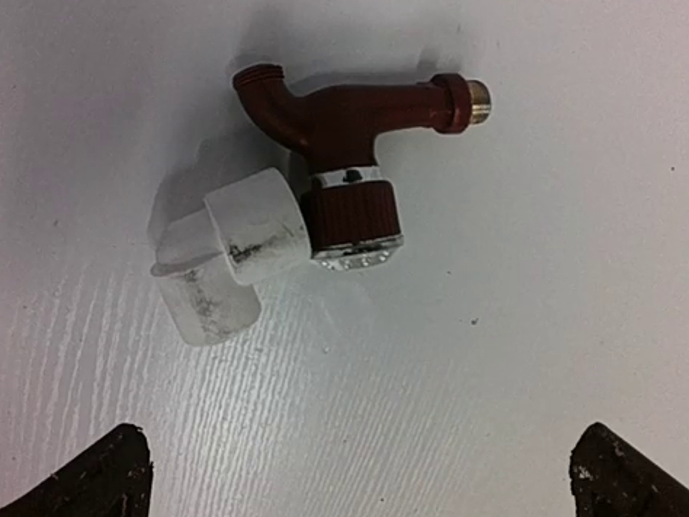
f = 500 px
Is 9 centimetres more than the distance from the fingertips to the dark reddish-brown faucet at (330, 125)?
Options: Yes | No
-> No
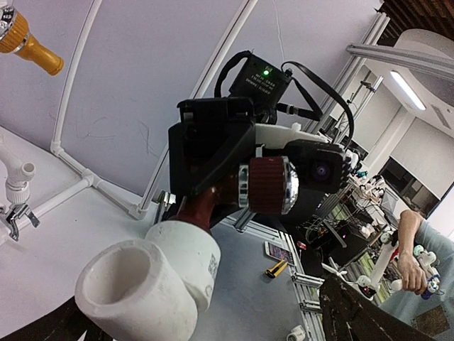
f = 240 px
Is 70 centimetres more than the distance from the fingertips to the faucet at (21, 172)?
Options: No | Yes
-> Yes
